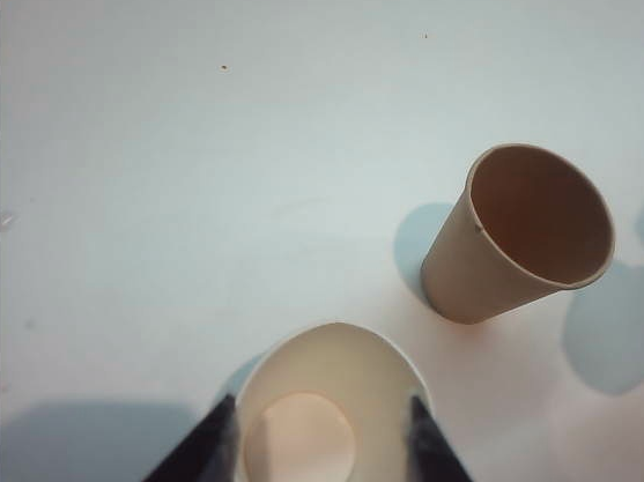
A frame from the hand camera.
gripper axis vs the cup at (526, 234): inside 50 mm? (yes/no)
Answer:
No
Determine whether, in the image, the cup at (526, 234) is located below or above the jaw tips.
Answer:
Above
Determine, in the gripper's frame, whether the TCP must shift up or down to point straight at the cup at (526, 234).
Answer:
Down
